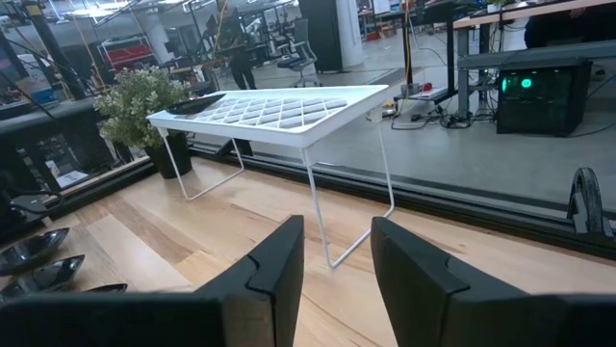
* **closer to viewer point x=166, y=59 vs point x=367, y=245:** Point x=367, y=245.
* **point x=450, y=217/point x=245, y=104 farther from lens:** Point x=245, y=104.
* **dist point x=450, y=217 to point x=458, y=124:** 2.73 m.
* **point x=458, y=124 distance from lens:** 2.77 m.
